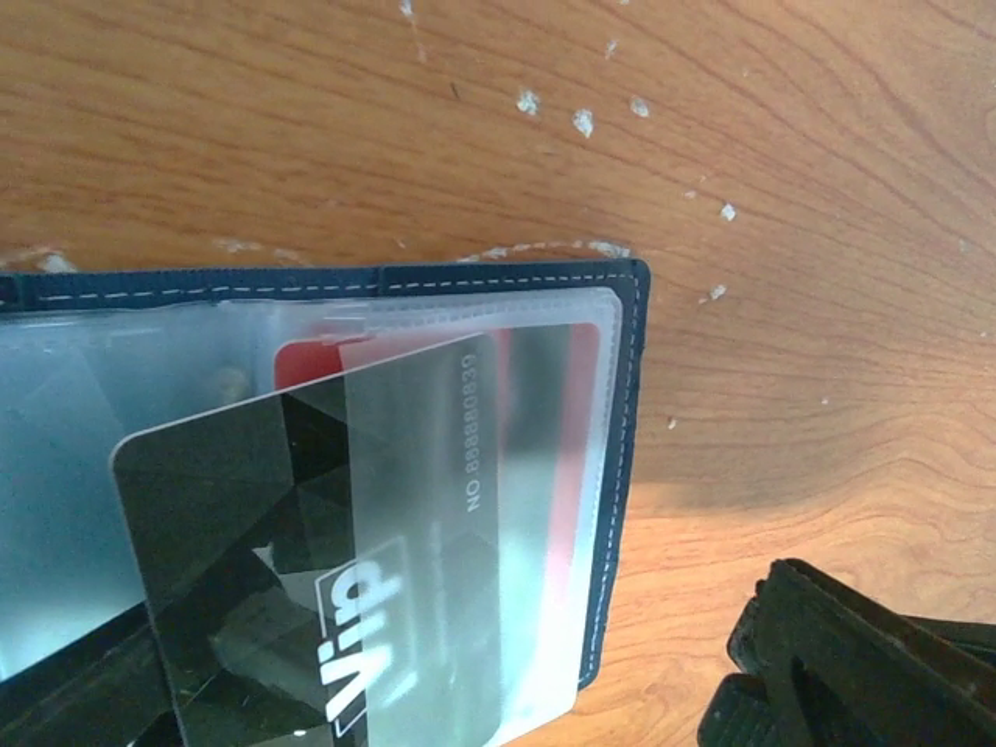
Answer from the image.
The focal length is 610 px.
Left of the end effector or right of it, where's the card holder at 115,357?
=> Left.
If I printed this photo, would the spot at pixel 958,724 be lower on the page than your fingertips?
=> Yep.
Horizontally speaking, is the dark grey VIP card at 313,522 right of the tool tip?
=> Nope.
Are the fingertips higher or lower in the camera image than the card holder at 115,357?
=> Lower.
